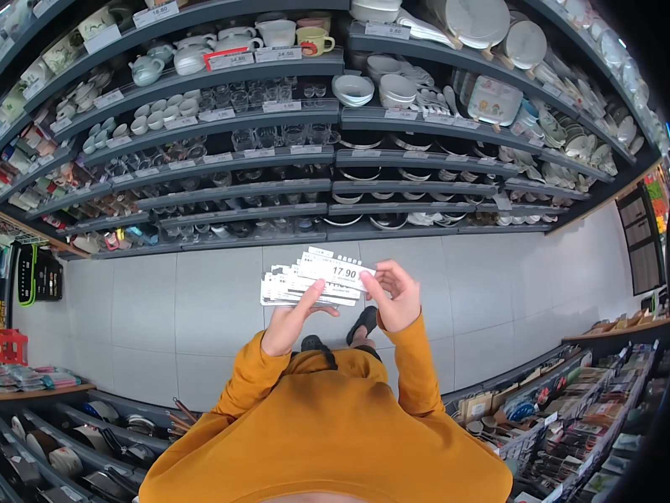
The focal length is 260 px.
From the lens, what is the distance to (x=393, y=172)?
1.02m

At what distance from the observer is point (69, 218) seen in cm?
90.2

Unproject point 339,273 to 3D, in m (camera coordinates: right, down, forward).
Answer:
(0.006, 0.028, 0.331)

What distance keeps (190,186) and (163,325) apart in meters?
1.05

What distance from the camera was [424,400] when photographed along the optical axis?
0.35m

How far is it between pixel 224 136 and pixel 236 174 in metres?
0.17

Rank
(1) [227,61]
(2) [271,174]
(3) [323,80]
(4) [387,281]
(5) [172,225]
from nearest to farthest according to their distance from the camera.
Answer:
(4) [387,281] < (1) [227,61] < (3) [323,80] < (2) [271,174] < (5) [172,225]

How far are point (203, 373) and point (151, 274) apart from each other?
78.5cm

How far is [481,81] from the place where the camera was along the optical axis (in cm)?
59.5

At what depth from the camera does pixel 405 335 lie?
33.0cm

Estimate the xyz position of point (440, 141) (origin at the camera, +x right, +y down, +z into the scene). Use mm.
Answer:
(486, -482, 1001)

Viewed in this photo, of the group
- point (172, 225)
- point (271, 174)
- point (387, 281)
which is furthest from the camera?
point (172, 225)

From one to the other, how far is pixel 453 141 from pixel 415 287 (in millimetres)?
971

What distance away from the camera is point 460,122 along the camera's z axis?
27.06 inches

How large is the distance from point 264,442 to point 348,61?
1.02 m

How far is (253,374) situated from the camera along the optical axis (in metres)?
0.32

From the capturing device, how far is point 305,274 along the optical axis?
1.039 feet

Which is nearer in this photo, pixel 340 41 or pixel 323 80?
pixel 340 41

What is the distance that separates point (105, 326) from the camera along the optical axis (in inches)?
51.48

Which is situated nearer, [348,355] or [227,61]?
[227,61]

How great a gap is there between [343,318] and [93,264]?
6.486 ft

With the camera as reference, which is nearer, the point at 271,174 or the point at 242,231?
the point at 271,174

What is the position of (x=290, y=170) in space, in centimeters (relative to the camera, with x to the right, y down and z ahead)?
(-16.9, -31.8, 96.2)
